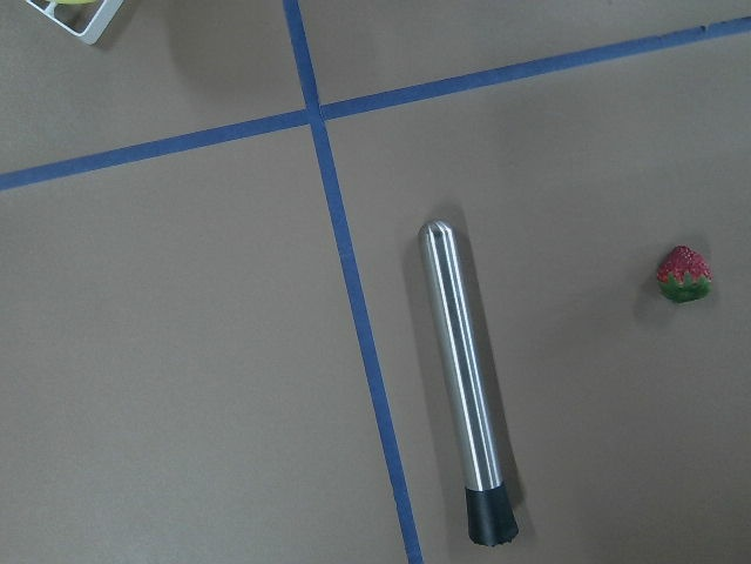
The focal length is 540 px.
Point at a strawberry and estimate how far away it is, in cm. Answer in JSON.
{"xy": [684, 275], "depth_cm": 34.3}
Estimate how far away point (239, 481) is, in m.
0.362
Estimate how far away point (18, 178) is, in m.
0.347
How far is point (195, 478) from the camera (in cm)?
36.0
